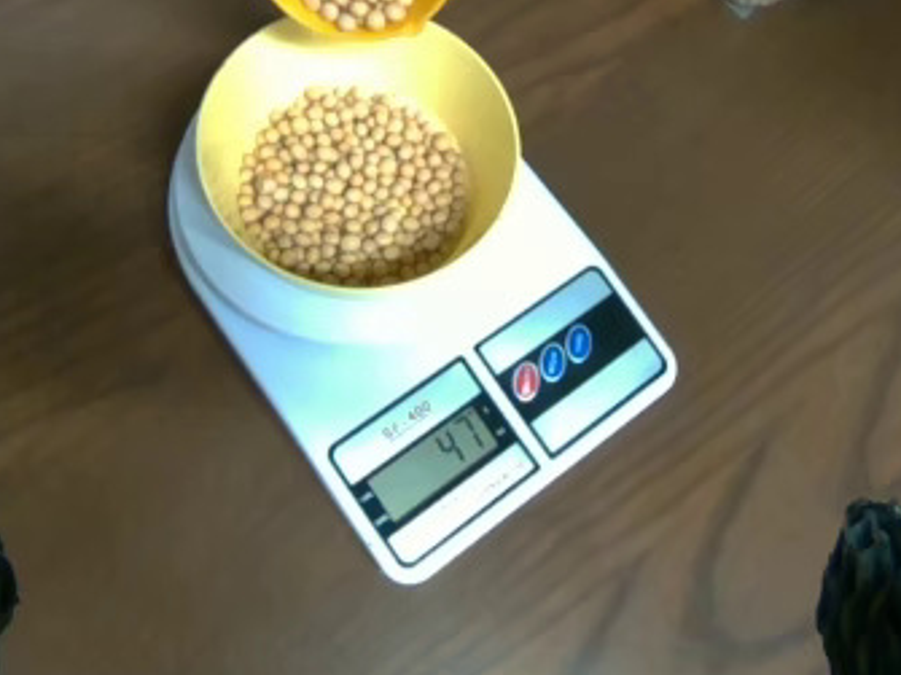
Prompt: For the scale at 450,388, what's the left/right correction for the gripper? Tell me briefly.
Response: Estimate: 1.1 centimeters right.

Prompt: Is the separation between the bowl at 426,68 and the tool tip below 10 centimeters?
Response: No.

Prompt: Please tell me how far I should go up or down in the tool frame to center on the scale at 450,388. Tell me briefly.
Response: It's 13.2 centimeters down.

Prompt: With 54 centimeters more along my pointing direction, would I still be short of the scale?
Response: No.

